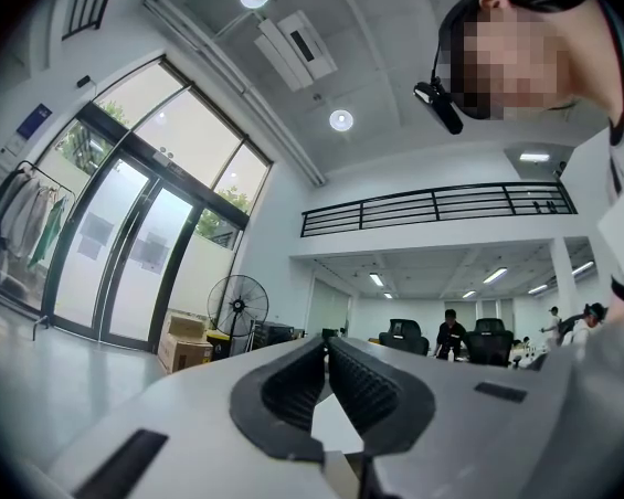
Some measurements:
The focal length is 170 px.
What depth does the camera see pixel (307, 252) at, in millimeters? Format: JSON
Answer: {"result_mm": 3697}
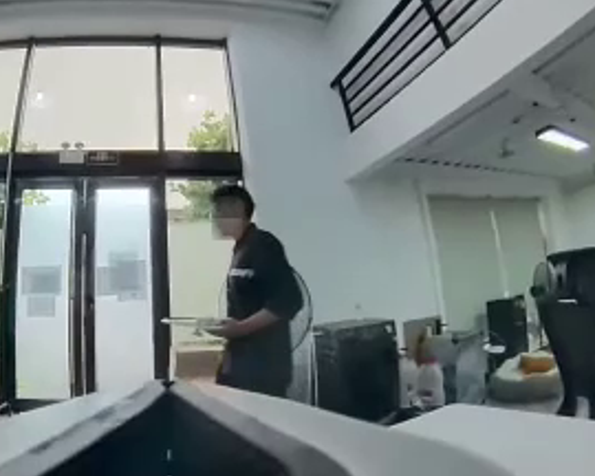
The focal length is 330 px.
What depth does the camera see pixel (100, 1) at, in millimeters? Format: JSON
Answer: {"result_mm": 3023}
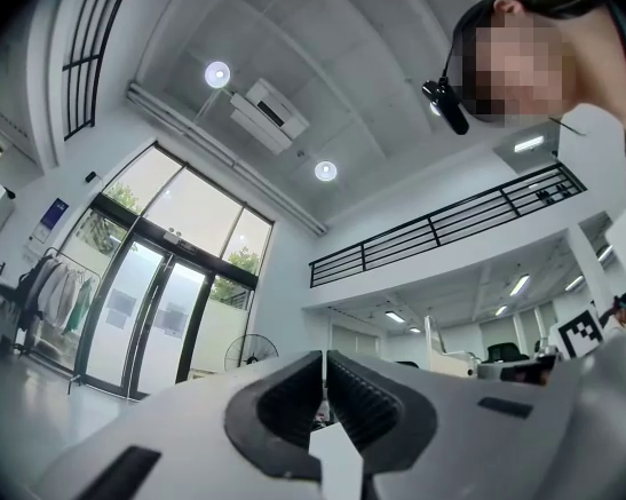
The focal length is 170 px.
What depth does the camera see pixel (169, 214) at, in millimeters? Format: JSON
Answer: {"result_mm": 2857}
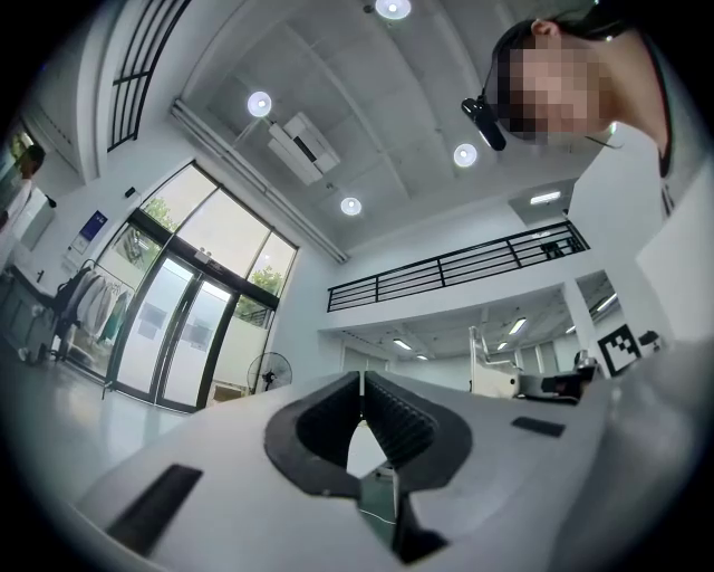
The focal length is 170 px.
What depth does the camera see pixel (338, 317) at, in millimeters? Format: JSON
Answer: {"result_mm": 4109}
